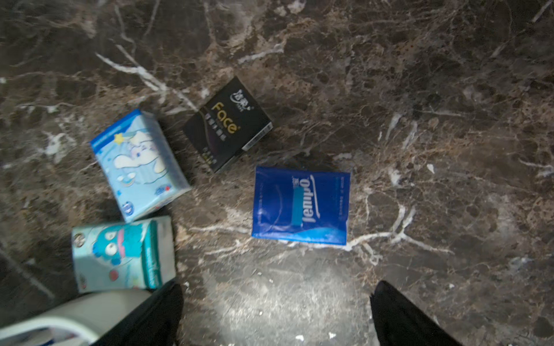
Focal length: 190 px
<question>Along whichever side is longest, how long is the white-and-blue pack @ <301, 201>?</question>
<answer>The estimate for the length of the white-and-blue pack @ <301, 201> is 7.2 centimetres.</answer>
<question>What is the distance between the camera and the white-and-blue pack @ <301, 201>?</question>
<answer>In this image, the depth of the white-and-blue pack @ <301, 201> is roughly 14.9 centimetres.</answer>
